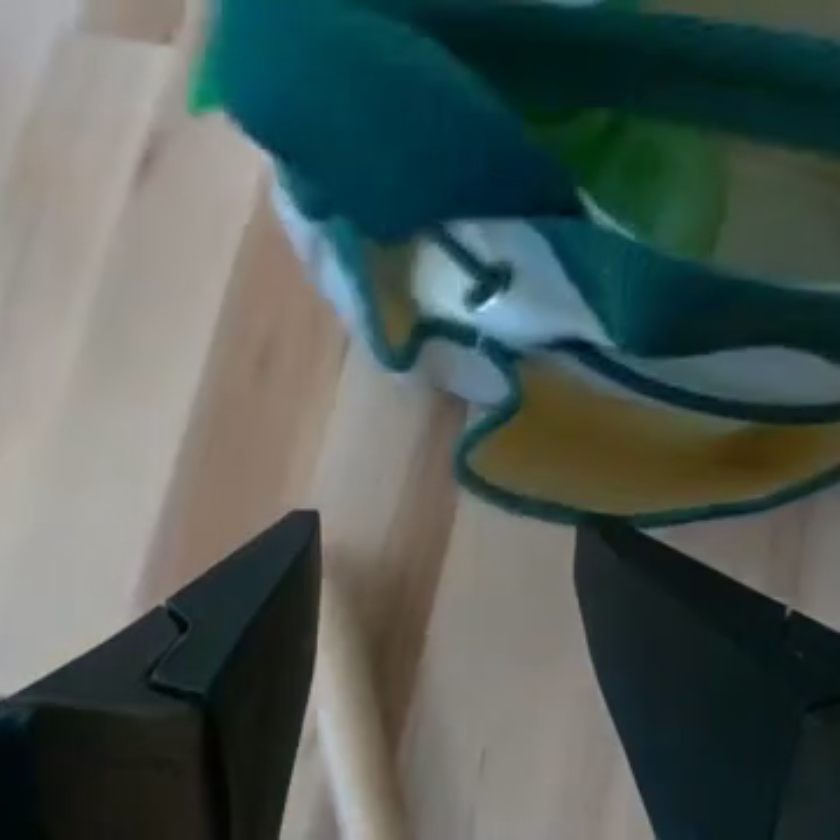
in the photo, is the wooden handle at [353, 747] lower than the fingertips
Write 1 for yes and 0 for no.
1
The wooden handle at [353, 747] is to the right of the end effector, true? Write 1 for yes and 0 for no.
0
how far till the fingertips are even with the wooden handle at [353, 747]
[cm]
7.2
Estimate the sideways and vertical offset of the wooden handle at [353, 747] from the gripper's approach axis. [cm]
left: 1.8, down: 10.1
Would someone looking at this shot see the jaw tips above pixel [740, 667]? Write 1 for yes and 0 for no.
1
